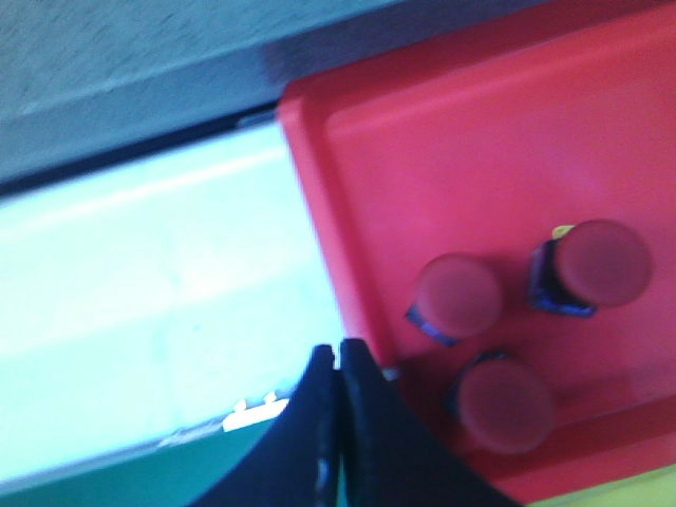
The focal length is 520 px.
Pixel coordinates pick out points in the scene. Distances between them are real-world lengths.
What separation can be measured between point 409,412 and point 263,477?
2.7cm

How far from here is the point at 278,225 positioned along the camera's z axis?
0.32 m

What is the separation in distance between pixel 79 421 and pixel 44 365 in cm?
4.1

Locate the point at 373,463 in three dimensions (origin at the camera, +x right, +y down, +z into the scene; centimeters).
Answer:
(0.5, 3.0, 7.0)

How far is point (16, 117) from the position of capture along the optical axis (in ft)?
0.81

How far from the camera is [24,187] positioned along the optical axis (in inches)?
13.52

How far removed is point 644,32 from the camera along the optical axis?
317 millimetres

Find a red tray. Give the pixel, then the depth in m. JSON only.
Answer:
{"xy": [454, 136], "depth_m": 0.318}

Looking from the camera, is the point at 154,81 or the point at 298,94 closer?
the point at 154,81

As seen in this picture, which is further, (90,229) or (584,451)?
(90,229)

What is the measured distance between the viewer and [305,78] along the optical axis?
29.9 centimetres

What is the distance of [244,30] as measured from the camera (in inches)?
9.58

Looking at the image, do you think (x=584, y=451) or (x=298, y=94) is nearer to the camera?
(x=584, y=451)

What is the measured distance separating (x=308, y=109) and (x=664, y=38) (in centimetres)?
21.9

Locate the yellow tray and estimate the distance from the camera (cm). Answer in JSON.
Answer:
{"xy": [635, 488], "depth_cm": 27.0}

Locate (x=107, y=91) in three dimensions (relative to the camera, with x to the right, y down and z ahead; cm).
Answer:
(-10.6, -7.0, 24.5)

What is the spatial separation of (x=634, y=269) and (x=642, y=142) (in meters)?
0.12

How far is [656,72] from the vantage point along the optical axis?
1.022ft

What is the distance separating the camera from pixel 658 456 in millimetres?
245
